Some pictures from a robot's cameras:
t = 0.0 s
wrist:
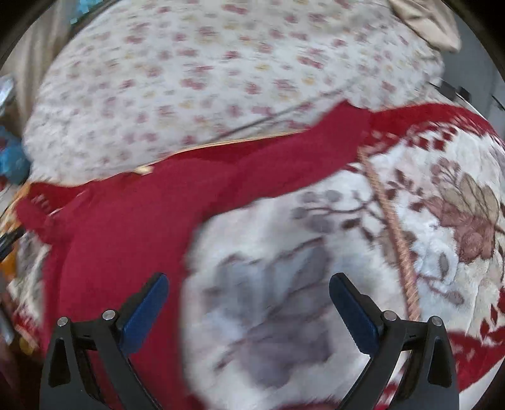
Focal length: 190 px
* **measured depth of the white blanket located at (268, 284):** 0.194 meters
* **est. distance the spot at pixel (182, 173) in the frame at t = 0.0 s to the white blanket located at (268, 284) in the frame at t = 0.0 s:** 0.253 meters
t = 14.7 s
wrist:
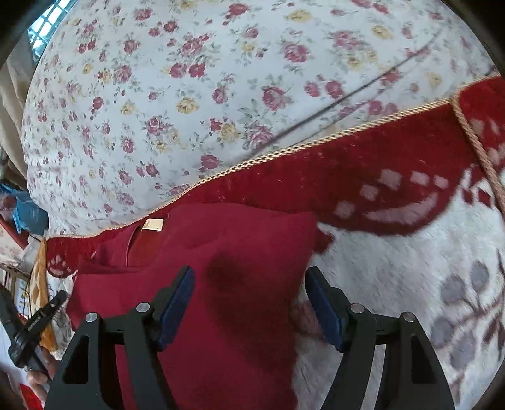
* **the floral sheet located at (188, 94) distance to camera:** 0.191 meters
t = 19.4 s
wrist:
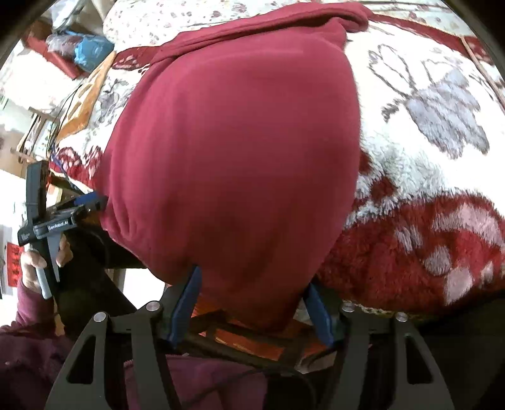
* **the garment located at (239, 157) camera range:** 0.120 meters
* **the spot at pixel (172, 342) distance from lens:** 0.061 meters
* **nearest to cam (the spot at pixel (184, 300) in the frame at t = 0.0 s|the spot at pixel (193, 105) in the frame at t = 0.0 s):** The spot at pixel (184, 300) in the frame at t = 0.0 s
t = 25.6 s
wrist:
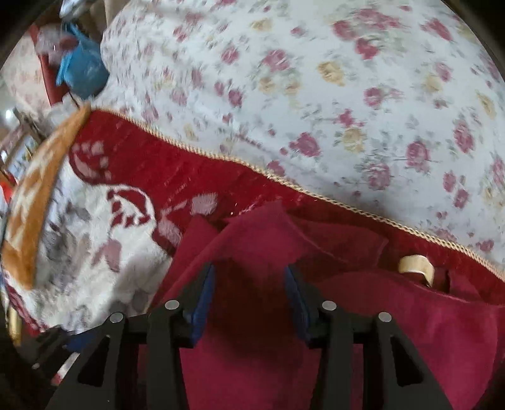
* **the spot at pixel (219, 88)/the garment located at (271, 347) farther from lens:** The spot at pixel (219, 88)
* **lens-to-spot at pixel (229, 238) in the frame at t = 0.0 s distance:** 0.235 meters
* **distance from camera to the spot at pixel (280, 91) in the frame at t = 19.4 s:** 0.112 meters
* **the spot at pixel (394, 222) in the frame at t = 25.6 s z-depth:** 0.163 meters
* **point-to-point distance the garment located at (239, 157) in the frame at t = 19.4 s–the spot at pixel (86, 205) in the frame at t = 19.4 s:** 0.240 meters
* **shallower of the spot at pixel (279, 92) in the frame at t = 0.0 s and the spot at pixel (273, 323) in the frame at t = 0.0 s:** The spot at pixel (273, 323) in the frame at t = 0.0 s
